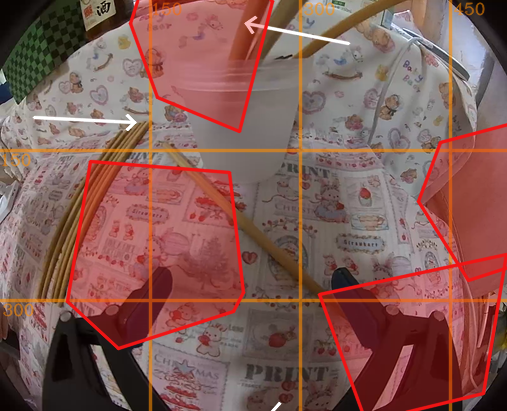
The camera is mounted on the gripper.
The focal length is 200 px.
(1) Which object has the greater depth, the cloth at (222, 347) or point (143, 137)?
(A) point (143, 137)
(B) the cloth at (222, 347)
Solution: A
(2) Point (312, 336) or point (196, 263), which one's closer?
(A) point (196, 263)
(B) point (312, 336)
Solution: B
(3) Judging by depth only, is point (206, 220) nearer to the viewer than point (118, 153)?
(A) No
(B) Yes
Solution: B
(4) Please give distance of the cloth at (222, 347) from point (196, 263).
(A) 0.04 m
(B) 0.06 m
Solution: B
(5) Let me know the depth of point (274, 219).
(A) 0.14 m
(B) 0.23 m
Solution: A
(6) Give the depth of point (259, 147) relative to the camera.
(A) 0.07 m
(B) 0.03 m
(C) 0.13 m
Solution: C
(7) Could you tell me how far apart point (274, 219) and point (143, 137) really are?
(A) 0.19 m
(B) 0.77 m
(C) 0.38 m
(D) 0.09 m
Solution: A
